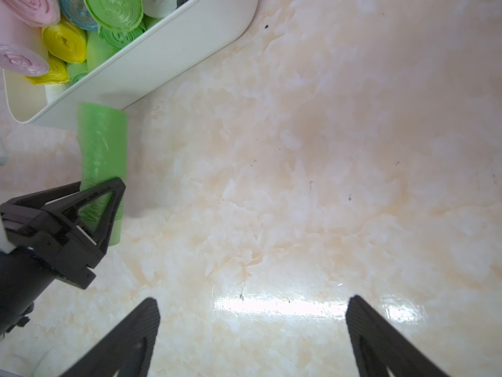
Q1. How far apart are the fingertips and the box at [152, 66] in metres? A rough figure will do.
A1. Around 0.25 meters

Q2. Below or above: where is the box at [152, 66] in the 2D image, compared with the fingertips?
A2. Above

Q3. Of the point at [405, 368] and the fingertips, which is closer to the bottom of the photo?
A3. The point at [405, 368]

